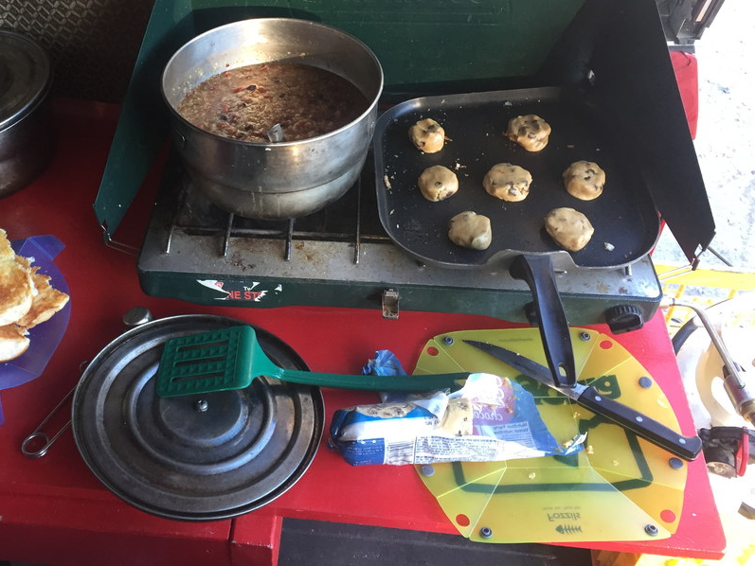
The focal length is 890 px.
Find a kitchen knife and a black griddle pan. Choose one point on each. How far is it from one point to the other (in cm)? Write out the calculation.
Kitchen knife: pixel (599, 403), depth ≈ 81.5 cm
Black griddle pan: pixel (518, 218), depth ≈ 92.2 cm
Difference in the image plane ≈ 17.4 cm
Depth difference = 92.2 - 81.5 = 10.7 cm
Distance = √(difference in the image plane² + depth difference²) = √(17.4² + 10.7²) = 20.4 cm
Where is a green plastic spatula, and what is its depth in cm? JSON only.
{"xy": [252, 362], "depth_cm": 80.4}
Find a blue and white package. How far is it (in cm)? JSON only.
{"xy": [448, 428], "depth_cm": 80.8}
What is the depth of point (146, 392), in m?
0.841
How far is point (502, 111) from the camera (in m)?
1.036
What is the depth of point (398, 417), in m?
0.804
